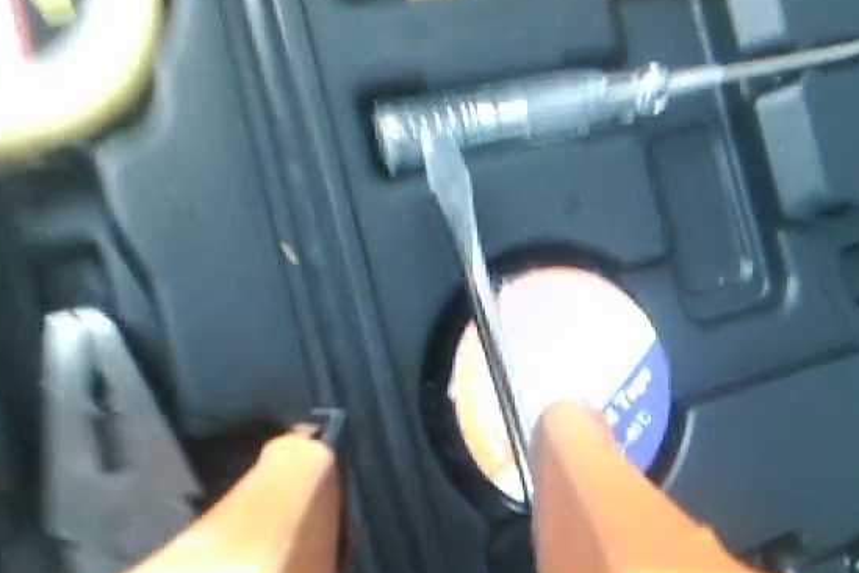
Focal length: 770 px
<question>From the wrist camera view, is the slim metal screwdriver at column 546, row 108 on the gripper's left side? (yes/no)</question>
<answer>No.</answer>
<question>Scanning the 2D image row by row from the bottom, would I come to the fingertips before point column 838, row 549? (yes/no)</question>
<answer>No.</answer>
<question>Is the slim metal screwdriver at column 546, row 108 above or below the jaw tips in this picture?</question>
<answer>In the picture, the slim metal screwdriver at column 546, row 108 is above the jaw tips.</answer>
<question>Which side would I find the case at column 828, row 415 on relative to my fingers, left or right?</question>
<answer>Pretty sure it's right.</answer>
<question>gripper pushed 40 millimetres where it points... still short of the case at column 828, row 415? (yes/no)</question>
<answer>Yes.</answer>
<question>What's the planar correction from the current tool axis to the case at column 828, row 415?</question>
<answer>Move the gripper 8.8 centimetres to the right and 2.4 centimetres down.</answer>
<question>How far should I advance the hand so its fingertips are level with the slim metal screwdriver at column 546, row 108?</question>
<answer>6.5 centimetres.</answer>
